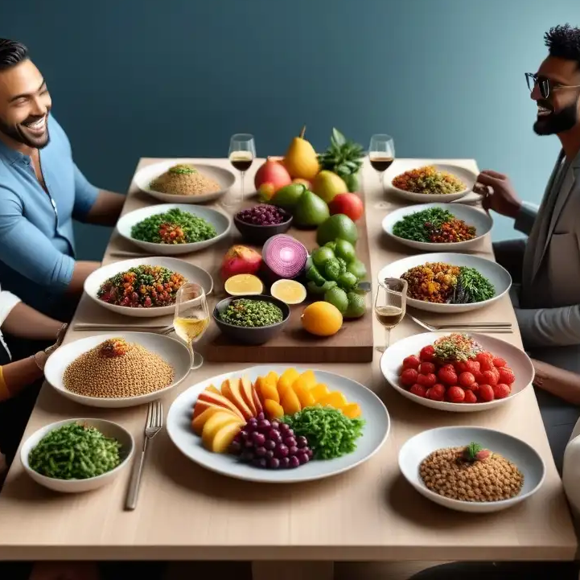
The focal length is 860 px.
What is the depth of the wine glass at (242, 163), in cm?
303.7
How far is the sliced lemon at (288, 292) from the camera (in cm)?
237.9
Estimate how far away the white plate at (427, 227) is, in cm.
286.7
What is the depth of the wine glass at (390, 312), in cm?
208.6
